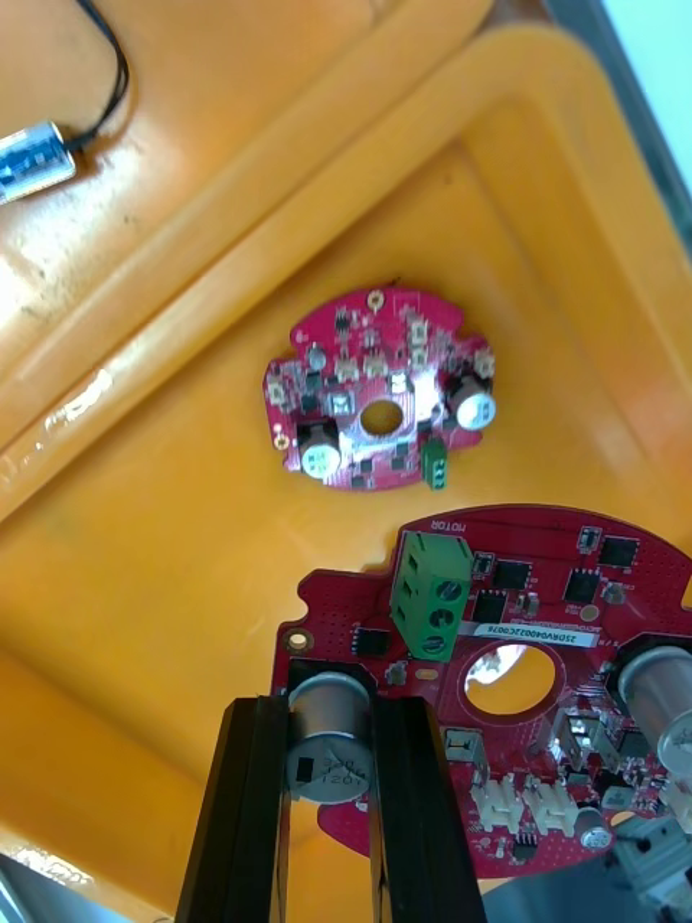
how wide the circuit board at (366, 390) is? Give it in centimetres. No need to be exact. 9 cm
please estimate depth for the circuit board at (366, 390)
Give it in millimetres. 224 mm
